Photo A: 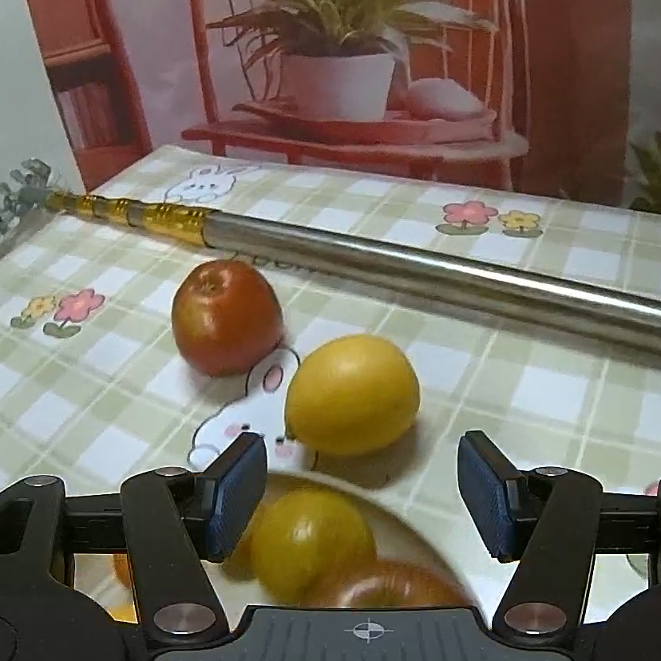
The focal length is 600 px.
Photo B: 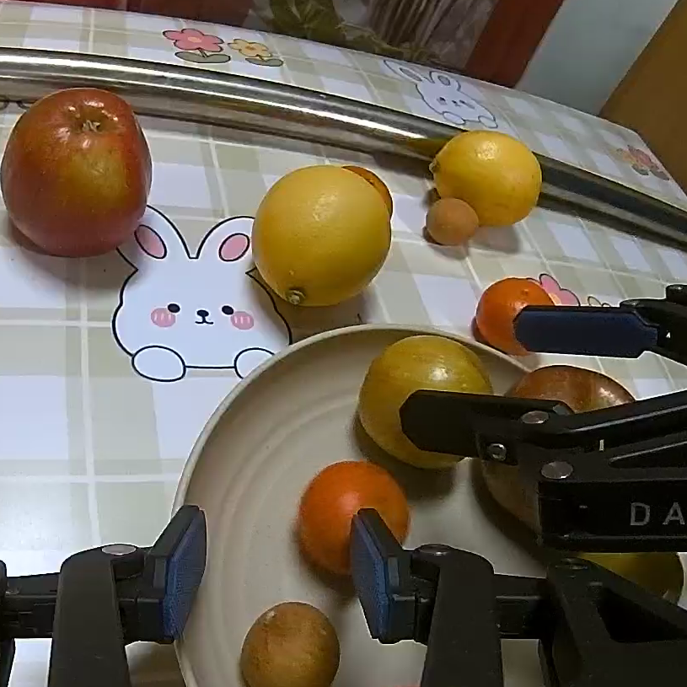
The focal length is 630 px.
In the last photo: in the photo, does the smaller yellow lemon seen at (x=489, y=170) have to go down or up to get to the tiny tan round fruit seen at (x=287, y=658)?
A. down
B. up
A

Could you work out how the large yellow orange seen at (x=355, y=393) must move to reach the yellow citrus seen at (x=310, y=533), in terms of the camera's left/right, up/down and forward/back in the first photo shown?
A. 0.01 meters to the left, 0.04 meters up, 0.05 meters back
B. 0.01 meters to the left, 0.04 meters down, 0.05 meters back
B

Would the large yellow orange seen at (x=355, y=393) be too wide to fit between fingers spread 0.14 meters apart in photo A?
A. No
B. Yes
A

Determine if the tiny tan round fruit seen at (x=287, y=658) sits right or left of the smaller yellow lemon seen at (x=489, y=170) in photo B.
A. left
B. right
A

